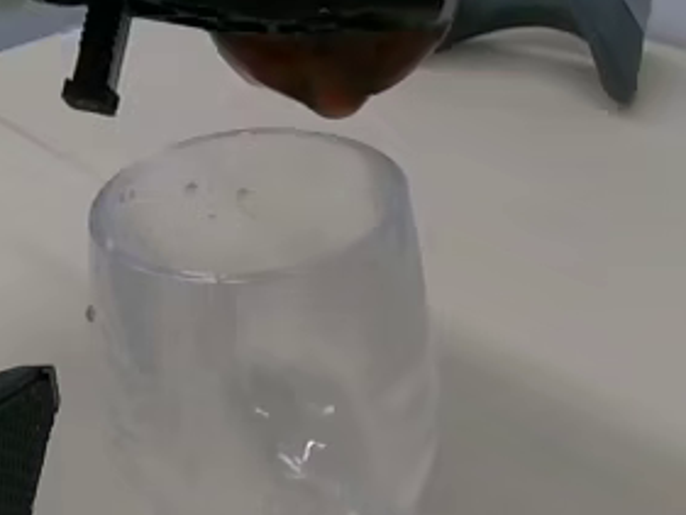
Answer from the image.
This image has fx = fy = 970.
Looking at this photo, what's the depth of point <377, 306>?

6.6 inches

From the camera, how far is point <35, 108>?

24.3 inches

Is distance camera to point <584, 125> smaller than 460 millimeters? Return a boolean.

False

